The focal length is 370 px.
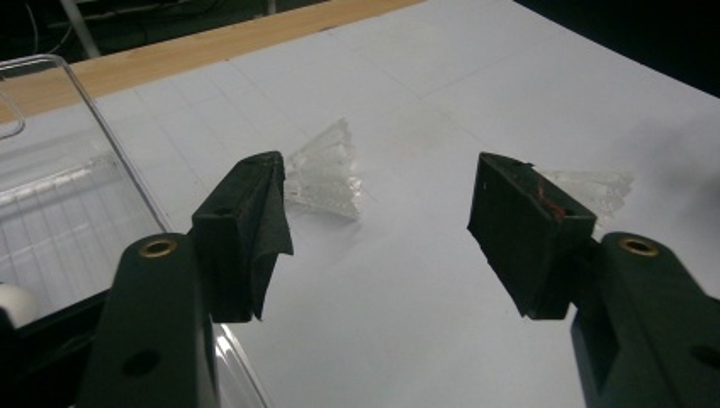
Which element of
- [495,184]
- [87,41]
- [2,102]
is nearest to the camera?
[495,184]

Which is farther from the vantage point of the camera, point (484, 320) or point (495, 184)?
point (484, 320)

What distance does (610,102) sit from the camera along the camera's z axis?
38.0cm

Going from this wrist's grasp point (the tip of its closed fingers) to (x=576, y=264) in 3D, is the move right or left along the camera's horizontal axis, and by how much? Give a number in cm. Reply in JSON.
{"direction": "right", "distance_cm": 4.1}

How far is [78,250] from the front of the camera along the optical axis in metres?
0.217

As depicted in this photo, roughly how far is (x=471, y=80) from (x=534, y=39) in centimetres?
14.4

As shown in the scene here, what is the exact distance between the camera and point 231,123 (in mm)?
305

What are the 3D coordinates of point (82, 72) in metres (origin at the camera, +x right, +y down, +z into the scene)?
(-0.274, -0.130, 0.360)

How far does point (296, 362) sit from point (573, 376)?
0.150 meters

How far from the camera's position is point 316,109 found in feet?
1.077

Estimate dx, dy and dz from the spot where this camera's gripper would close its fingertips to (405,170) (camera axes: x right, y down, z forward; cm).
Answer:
(3.0, -2.2, 18.2)

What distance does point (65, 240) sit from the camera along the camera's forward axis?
0.220 m

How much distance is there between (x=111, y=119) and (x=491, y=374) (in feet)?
1.076

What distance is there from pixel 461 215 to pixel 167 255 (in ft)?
0.732

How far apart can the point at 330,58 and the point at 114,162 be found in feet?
0.742

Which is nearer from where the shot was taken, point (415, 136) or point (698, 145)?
point (415, 136)

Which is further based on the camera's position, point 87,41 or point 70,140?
point 87,41

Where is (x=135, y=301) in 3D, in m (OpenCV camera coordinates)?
(-0.037, 0.016, 0.061)

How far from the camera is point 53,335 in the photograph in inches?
2.53

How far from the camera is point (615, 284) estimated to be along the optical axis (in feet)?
0.218

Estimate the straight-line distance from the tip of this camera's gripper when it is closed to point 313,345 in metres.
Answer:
0.123

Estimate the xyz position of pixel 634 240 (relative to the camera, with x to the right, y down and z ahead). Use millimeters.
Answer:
(56, 7, 75)

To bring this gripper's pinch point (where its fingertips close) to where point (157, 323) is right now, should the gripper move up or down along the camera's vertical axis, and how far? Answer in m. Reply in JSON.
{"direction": "down", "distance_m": 0.023}

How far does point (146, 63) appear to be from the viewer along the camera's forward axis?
378 millimetres

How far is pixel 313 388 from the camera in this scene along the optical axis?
7.20 inches

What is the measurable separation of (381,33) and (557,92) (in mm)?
206

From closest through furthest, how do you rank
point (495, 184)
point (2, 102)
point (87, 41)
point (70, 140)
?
point (495, 184)
point (70, 140)
point (2, 102)
point (87, 41)
